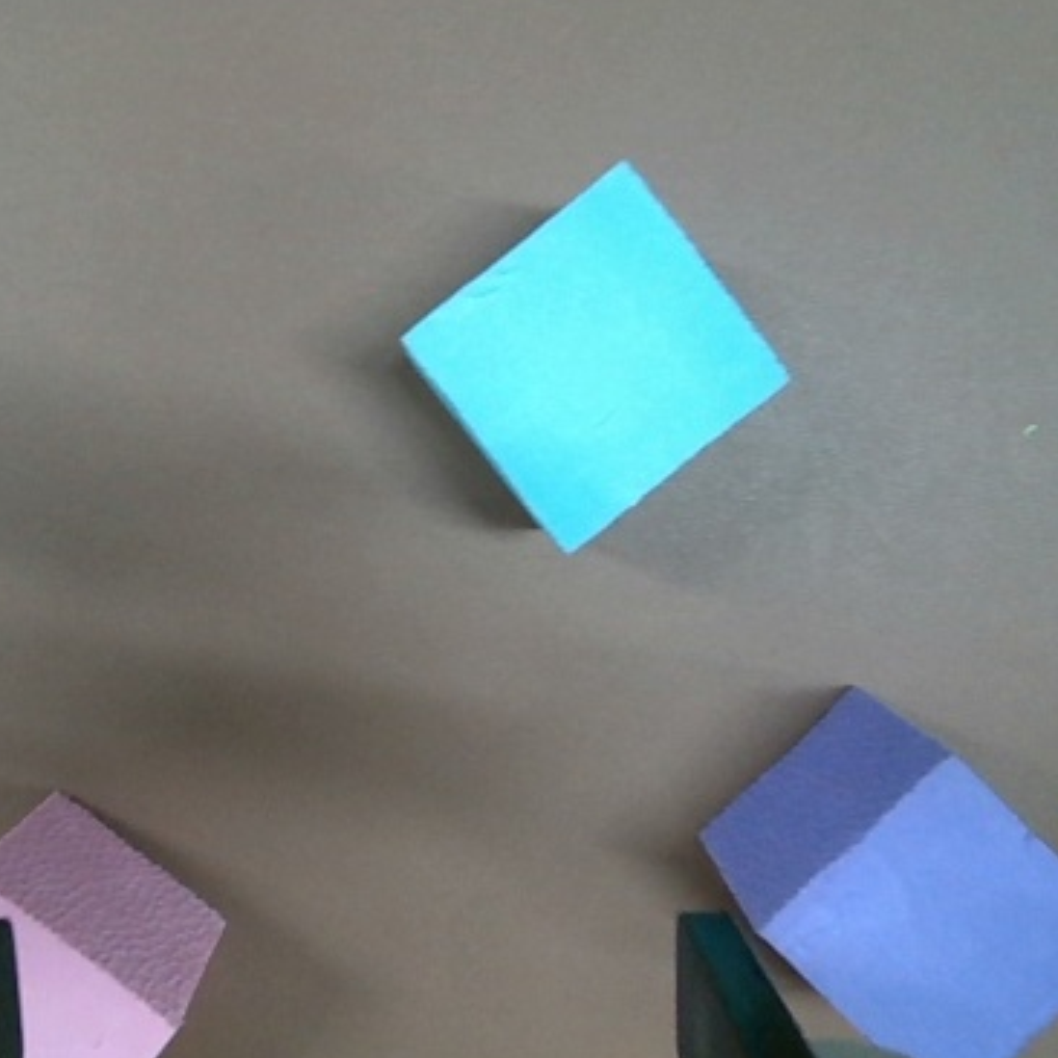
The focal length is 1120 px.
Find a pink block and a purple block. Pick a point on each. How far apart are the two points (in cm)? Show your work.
Pink block: pixel (117, 943), depth ≈ 26.3 cm
Purple block: pixel (874, 862), depth ≈ 24.3 cm
Difference across the image ≈ 17.3 cm
Depth difference = 26.3 − 24.3 = 2.0 cm
Total distance = √(difference across the image² + depth difference²) = √(17.3² + 2.0²) = 17.4 cm
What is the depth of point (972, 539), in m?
0.294
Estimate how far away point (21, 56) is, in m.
0.291
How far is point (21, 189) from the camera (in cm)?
29.4
